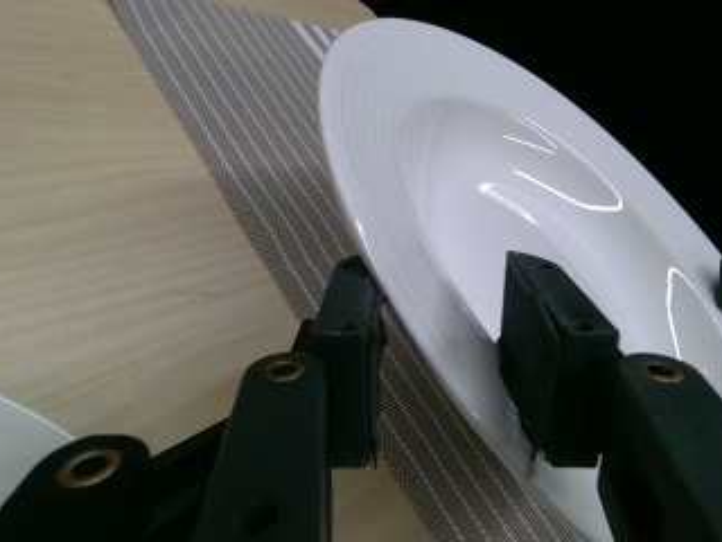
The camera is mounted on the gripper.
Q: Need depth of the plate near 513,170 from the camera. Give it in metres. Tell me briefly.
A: 0.200 meters, roughly.
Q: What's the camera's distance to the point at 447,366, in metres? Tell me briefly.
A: Roughly 0.091 meters.
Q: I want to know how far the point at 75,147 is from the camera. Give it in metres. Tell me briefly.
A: Maybe 0.234 meters.
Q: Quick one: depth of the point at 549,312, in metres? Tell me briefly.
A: Depth: 0.078 meters.
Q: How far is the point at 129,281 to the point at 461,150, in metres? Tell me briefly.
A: About 0.143 meters apart.
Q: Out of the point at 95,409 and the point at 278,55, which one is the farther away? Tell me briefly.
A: It's the point at 278,55.
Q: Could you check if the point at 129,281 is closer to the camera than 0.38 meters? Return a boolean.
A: true
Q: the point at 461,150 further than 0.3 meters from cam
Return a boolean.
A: false
